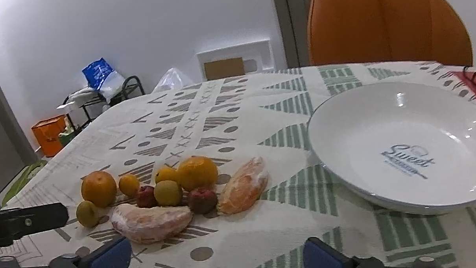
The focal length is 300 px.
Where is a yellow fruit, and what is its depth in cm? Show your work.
Pixel: (198, 170)
Edges: (177, 176), (217, 168)
Size in pixels = sqrt((217 - 177)^2 + (176 - 168)^2) = 41 px
Actual size: about 3.9 cm
Depth = focal length * actual size / size in pixels = 300 * 3.9 / 41 = 28.5 cm
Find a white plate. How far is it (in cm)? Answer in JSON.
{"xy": [412, 147], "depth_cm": 24.6}
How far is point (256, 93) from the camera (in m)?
0.452
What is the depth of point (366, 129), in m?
0.283
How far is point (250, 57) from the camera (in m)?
1.655
